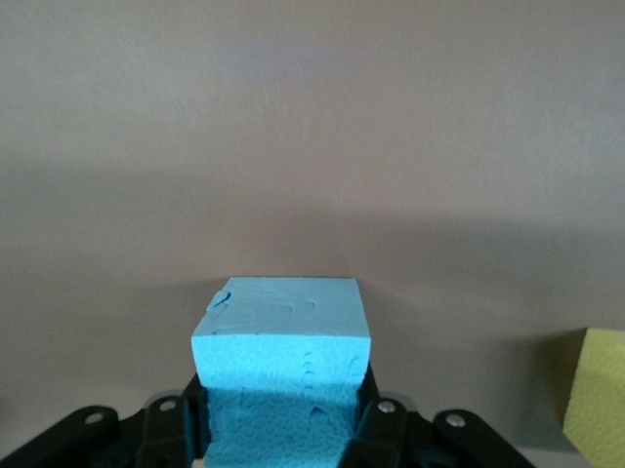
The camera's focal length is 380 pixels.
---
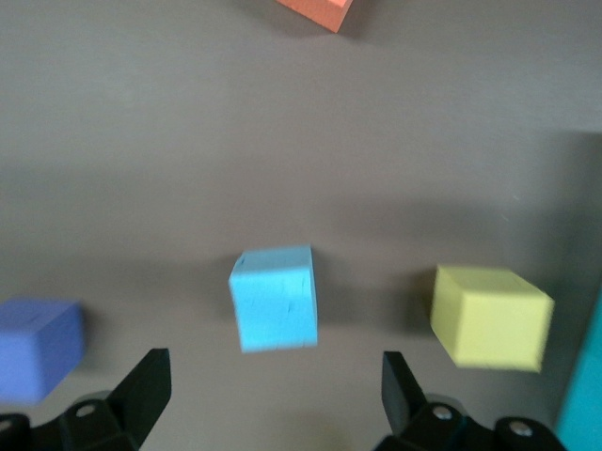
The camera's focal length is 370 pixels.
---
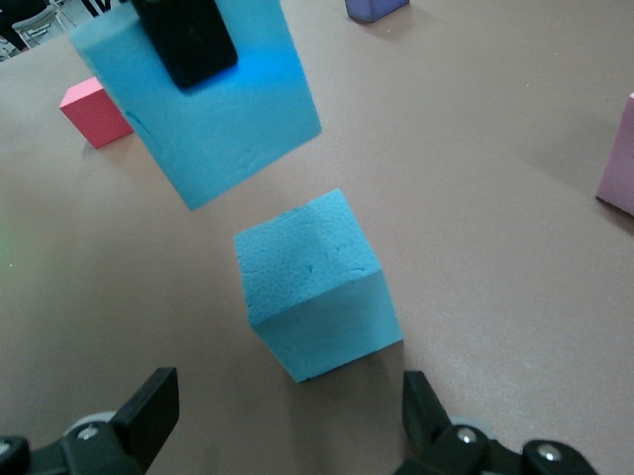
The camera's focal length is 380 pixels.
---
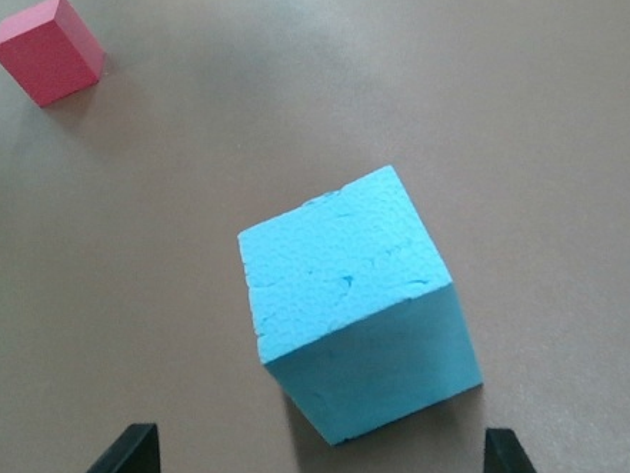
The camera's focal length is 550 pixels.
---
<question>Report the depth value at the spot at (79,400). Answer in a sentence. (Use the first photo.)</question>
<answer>Along the camera's viewing axis, the spot at (79,400) is 0.197 meters out.</answer>
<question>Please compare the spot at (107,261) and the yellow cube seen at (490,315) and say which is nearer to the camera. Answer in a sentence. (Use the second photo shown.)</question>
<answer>Between the spot at (107,261) and the yellow cube seen at (490,315), the lens is nearest to the yellow cube seen at (490,315).</answer>
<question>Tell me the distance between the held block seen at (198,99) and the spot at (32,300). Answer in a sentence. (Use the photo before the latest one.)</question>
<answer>In the real scene, the held block seen at (198,99) and the spot at (32,300) are separated by 0.306 meters, point to point.</answer>
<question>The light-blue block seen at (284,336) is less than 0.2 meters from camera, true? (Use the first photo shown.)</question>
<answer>Yes</answer>
